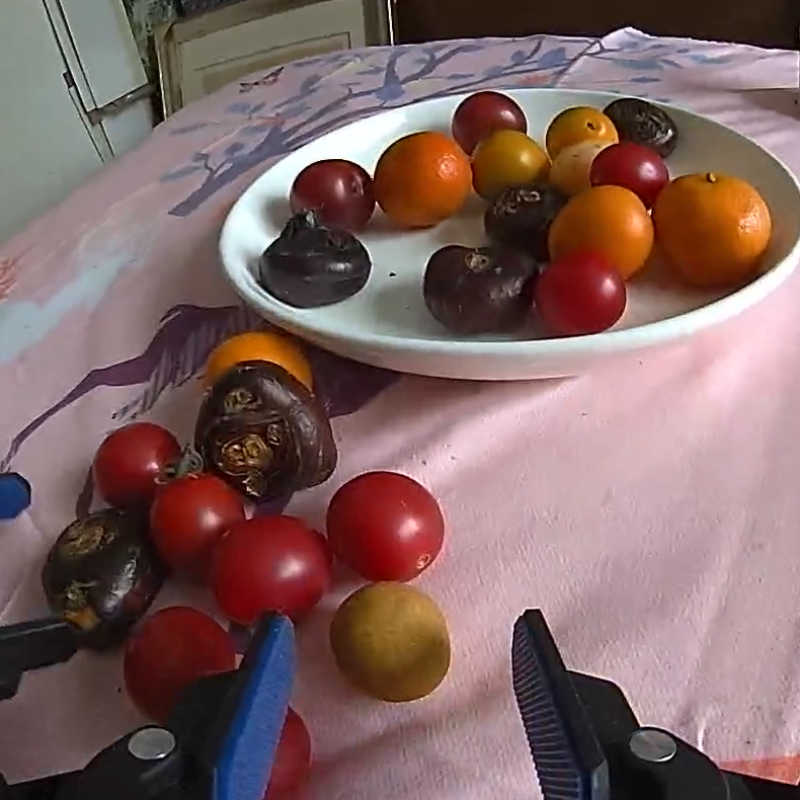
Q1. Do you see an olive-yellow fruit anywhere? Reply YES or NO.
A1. YES

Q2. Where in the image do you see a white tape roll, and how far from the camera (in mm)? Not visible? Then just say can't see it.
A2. can't see it

